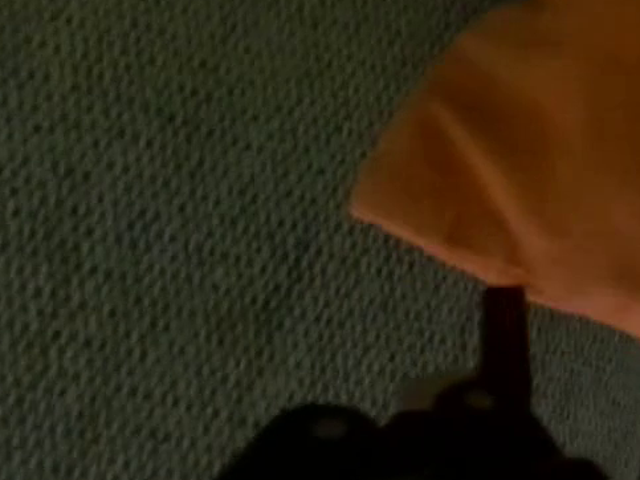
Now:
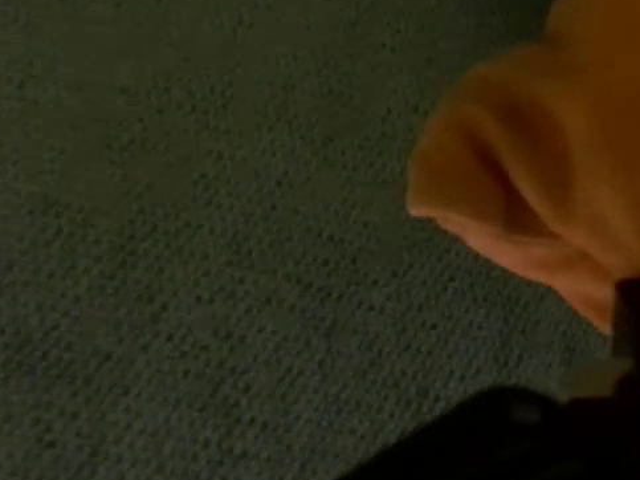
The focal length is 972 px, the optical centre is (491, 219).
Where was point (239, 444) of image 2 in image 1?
[77, 296]
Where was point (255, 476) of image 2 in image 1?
[95, 332]
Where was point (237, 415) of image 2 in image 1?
[77, 263]
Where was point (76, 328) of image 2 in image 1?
out of view
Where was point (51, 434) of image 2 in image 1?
out of view
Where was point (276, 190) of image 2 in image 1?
[138, 4]
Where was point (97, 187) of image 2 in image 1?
out of view
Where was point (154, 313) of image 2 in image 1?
out of view
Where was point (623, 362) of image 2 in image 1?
on the gripper
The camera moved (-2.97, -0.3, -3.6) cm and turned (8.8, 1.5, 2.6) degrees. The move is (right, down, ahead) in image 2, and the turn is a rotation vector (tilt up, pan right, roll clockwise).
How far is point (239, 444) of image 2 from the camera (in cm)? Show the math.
Match in image 1: (77, 296)
Lens distortion: small
Without the rotation = (77, 296) rotated by (-8.8, -1.5, -2.6) degrees = (43, 471)
Disparity in x = 43 - 239 = -196 px
Pixels from centre = 43 - 491 = -448 px
Depth = (focal length · move right - pixels from centre · move ahead) / disparity = (972 · (-2.97) - (-448) · (-3.6)) / (-196) = (-2886.84 - 1612.8) / (-196) = -4499.64 / (-196) = 23.0 cm
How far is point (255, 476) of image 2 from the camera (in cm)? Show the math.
Match in image 1: (95, 332)
Lens distortion: small
Without the rotation = (95, 332) rotated by (-8.8, -1.5, -2.6) degrees = (61, 509)
Disparity in x = 61 - 255 = -194 px
Pixels from centre = 61 - 491 = -430 px
Depth = (focal length · move right - pixels from centre · move ahead) / disparity = (972 · (-2.97) - (-430) · (-3.6)) / (-194) = (-2886.84 - 1548) / (-194) = -4434.84 / (-194) = 22.9 cm
